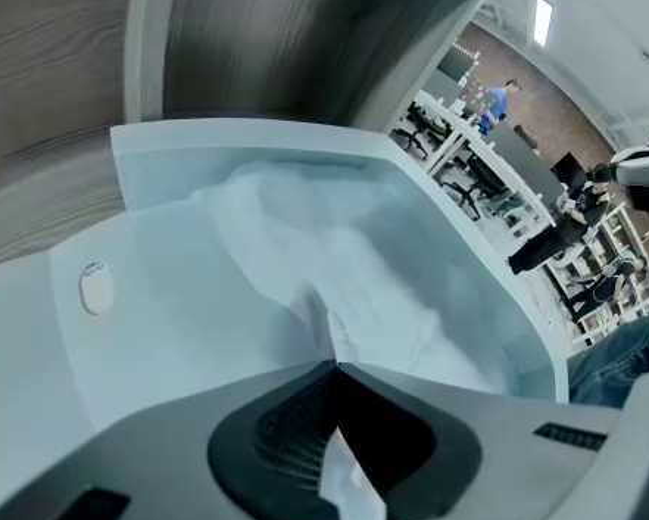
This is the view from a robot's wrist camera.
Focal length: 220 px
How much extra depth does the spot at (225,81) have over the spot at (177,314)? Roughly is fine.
10 centimetres.
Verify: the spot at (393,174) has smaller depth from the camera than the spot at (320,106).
Yes.
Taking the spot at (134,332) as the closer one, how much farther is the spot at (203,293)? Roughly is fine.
4 centimetres.
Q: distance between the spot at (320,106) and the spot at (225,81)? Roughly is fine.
14 centimetres.
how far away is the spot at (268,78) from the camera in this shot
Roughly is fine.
22 centimetres.
